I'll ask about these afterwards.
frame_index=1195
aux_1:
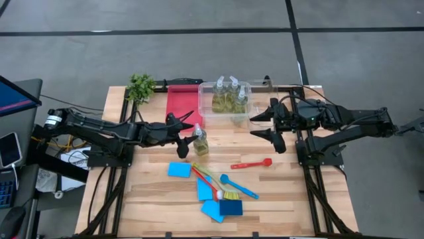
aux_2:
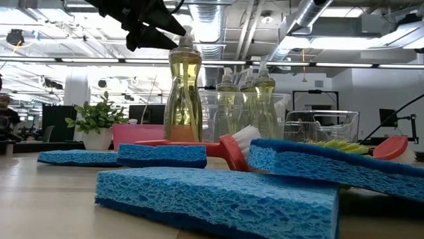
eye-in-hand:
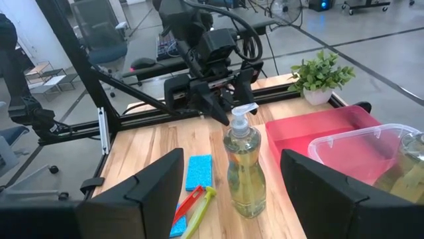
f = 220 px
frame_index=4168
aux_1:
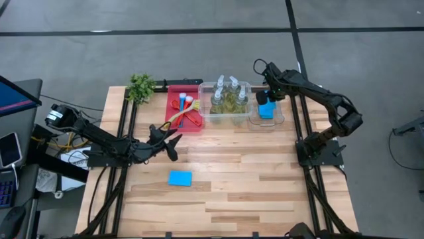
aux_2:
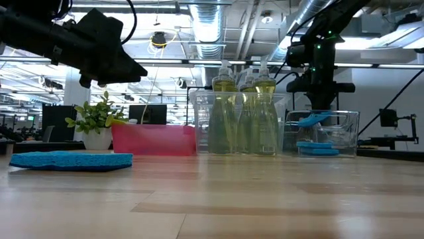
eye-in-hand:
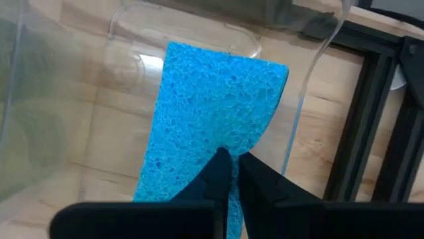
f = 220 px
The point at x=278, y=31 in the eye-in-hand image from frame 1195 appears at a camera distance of 384.1 cm.
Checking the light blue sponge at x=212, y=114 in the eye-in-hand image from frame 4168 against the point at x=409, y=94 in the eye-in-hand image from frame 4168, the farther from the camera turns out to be the point at x=409, y=94 in the eye-in-hand image from frame 4168.
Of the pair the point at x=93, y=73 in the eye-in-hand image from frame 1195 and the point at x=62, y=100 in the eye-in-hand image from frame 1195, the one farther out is the point at x=62, y=100 in the eye-in-hand image from frame 1195.
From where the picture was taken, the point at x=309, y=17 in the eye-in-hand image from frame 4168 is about 19.8 cm away.
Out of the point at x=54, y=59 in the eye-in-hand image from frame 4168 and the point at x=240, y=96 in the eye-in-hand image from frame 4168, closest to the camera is the point at x=240, y=96 in the eye-in-hand image from frame 4168.
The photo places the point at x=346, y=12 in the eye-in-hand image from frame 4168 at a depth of 19.8 cm.
